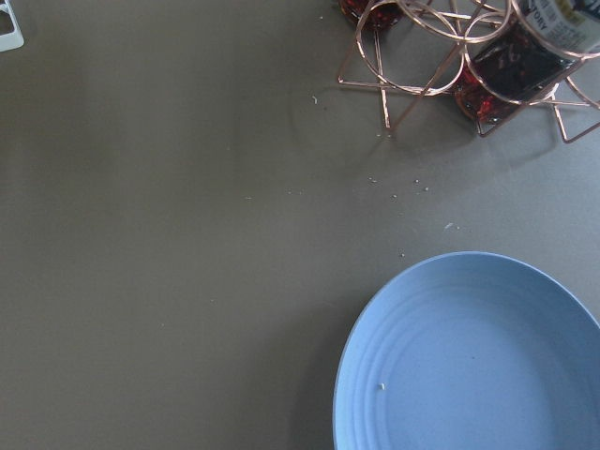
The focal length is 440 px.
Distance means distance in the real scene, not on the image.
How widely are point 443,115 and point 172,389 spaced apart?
0.31 metres

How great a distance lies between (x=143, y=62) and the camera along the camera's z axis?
0.34m

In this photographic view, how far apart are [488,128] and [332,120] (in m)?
0.15

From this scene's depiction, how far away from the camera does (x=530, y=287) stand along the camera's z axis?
1.100ft

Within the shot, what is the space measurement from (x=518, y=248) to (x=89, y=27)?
0.39m

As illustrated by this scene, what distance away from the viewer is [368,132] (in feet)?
1.20

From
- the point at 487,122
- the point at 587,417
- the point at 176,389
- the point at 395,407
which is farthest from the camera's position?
the point at 487,122

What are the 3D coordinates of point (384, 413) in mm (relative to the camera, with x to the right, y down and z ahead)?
(58, 128, 300)

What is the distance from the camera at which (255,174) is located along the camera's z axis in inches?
13.14

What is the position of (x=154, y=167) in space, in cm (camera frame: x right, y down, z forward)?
(-10.7, -4.4, 31.8)

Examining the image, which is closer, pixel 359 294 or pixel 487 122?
pixel 359 294

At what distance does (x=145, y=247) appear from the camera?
0.30m

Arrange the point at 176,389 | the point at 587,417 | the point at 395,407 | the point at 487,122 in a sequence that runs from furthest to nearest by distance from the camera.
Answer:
the point at 487,122 → the point at 587,417 → the point at 395,407 → the point at 176,389

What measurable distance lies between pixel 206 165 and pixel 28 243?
0.13 m

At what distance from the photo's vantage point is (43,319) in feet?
0.90

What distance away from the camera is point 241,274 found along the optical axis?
0.31m

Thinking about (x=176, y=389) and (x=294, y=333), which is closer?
(x=176, y=389)

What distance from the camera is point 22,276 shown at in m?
0.28

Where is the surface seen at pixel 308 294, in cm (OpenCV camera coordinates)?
(0.6, 4.9, 31.6)

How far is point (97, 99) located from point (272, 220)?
0.517ft

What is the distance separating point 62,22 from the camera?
1.101 ft

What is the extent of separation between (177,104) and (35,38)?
11.6 centimetres
